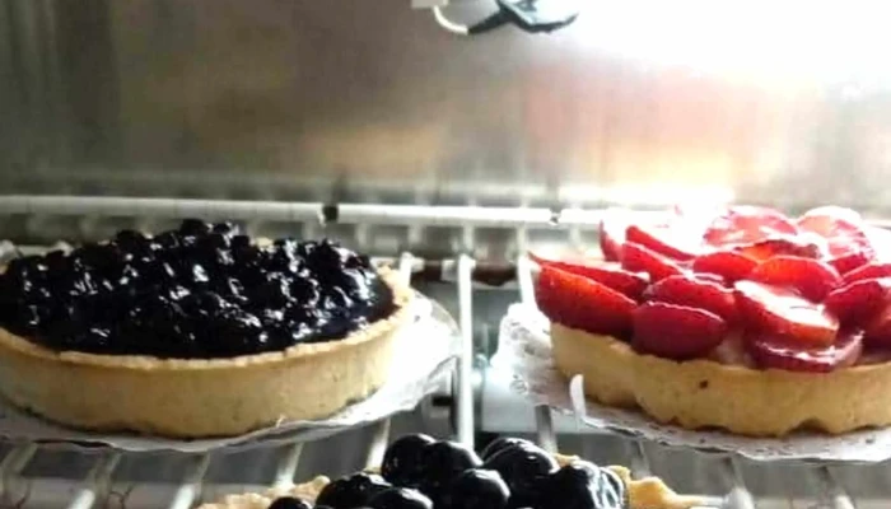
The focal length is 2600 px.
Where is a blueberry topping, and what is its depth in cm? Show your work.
Location: (444, 466)
Edges: (420, 486), (467, 448)
Apparent size = sqrt((467 - 420)**2 + (486 - 448)**2) = 60 px
Actual size ~ 1.4 cm
Distance = focal length * actual size / apparent size = 2600 * 1.4 / 60 = 60.7 cm
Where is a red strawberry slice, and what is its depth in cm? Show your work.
Location: (806, 356)
Edges: (749, 353), (862, 351)
Apparent size = sqrt((862 - 749)**2 + (353 - 351)**2) = 113 px
Actual size ~ 3.1 cm
Distance = focal length * actual size / apparent size = 2600 * 3.1 / 113 = 71.3 cm
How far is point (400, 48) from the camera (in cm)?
86.3
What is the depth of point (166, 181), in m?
0.877
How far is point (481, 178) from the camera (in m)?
0.872
